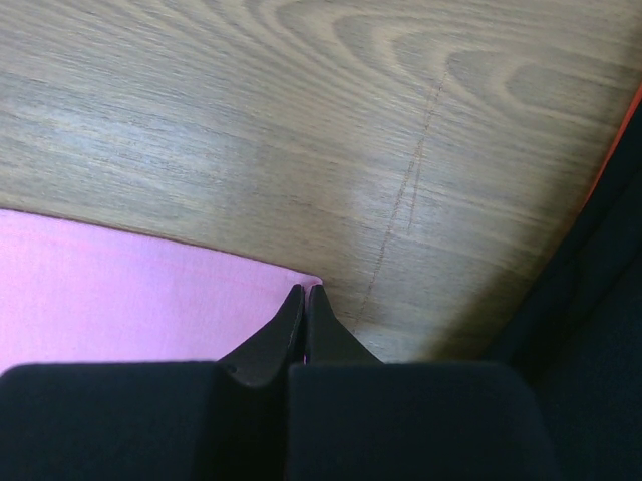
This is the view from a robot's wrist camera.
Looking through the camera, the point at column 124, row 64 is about 13.7 centimeters away.
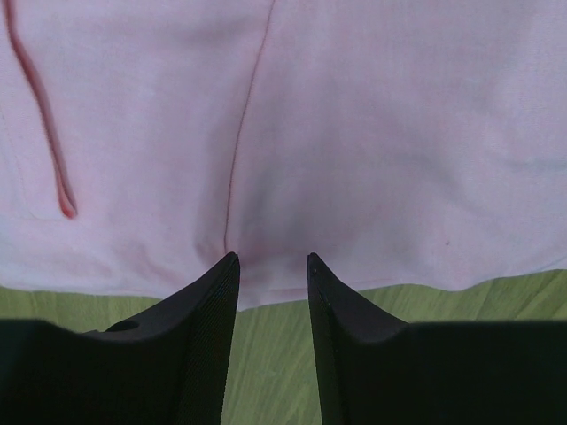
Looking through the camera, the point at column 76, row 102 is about 14.0 centimeters away.
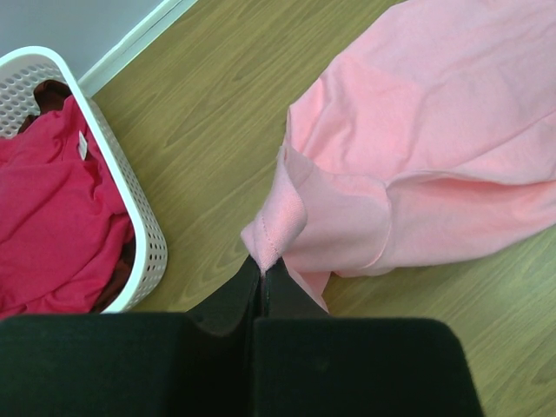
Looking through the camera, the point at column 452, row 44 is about 37.3 centimeters away.
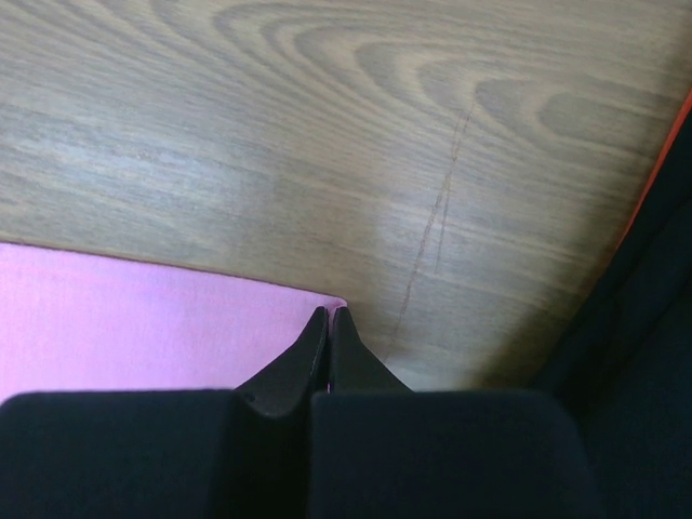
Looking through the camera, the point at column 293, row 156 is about 14.4 centimeters away.
